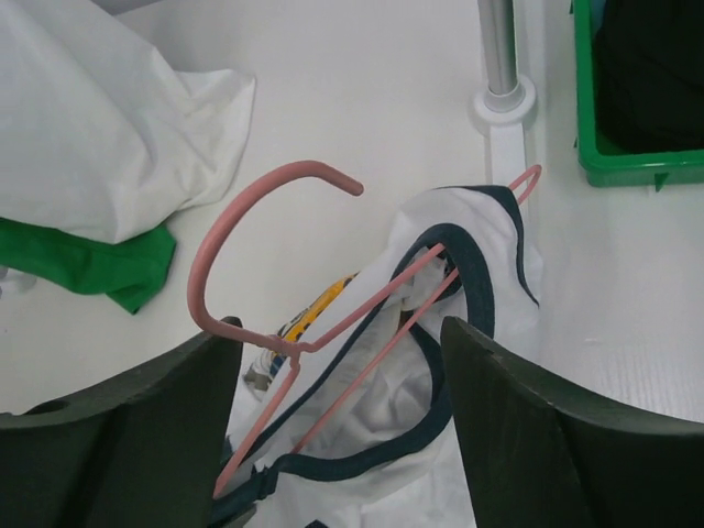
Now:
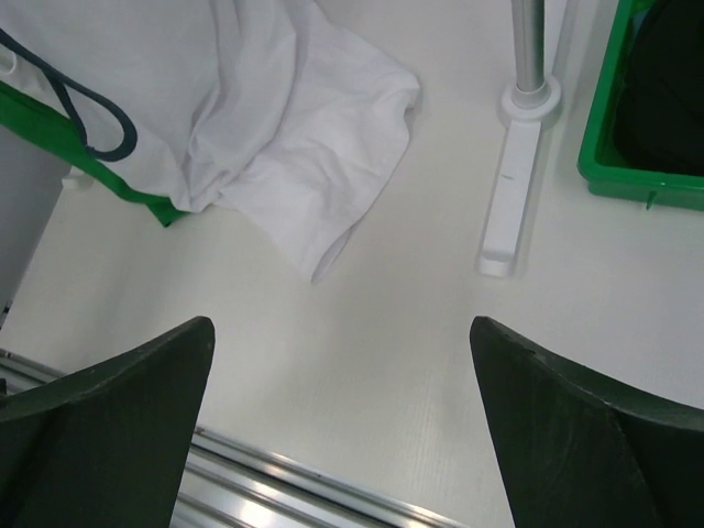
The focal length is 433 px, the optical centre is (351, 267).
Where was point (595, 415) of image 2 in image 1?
on the gripper
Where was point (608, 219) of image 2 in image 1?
[618, 209]
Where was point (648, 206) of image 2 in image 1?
[658, 188]
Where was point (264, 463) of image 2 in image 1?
out of view
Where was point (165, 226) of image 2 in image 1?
[133, 313]
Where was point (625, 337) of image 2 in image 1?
[673, 331]
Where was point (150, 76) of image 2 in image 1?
[83, 153]
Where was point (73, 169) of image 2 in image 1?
[10, 272]
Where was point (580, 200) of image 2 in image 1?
[583, 195]
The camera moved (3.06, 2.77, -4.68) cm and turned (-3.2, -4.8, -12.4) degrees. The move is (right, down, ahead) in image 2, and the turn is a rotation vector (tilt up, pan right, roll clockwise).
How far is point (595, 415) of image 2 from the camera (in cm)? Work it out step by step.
In image 1: it moves with the camera, so can't triangulate
Depth by eye ≈ 7.6 cm
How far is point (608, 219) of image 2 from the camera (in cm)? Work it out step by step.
In image 1: (618, 209)
Lens distortion: small
Without the rotation = (618, 209) rotated by (3.2, 4.8, 12.4) degrees = (682, 247)
Shift in x = 682 - 608 = 74 px
Pixels from centre = 682 - 351 = 331 px
Depth = (focal length * move right - pixels from centre * move ahead) / shift = (433 * 3.06 - 331 * (-4.68)) / 74 = (1324.98 - (-1549.08)) / 74 = 2874.06 / 74 = 38.8 cm
